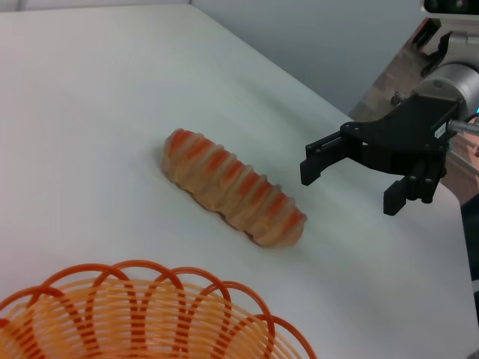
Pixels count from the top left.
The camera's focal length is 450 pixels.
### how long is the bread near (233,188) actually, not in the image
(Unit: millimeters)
That's around 136 mm.

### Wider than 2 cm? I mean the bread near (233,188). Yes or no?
yes

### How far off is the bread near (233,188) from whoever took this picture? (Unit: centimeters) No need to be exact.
The depth is 37 cm.

